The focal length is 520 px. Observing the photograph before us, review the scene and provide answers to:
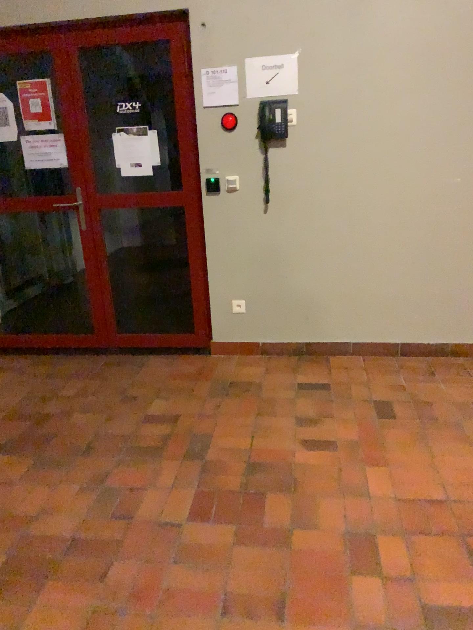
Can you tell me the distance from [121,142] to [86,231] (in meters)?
0.64

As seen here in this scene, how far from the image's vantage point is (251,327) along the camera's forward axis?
11.5 ft

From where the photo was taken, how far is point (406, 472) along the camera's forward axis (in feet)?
7.33

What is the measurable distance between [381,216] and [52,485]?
232 cm

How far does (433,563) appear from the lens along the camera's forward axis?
5.76ft

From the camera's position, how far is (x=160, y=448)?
2.52m

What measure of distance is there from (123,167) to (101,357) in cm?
132

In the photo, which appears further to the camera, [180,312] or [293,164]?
[180,312]

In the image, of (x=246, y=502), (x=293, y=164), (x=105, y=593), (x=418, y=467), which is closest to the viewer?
(x=105, y=593)

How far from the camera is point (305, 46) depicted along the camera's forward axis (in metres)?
2.92

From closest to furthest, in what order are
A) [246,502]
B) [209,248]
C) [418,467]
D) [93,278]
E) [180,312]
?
[246,502] → [418,467] → [209,248] → [93,278] → [180,312]

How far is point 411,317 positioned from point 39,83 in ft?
9.16

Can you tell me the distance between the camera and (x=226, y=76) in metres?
3.02

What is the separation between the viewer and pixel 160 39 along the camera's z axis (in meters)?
3.09

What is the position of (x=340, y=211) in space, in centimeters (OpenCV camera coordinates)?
(64, -59, 317)

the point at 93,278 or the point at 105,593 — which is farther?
the point at 93,278

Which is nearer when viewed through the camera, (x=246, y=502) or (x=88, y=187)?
(x=246, y=502)

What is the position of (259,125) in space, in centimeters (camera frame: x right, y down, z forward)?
(14, -108, 307)

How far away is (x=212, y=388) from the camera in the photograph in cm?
310

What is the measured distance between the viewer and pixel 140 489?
7.27ft

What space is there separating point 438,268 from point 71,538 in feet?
8.18

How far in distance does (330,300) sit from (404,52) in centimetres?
148

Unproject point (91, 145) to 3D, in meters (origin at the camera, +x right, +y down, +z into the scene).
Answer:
(-0.94, -1.06, 3.39)
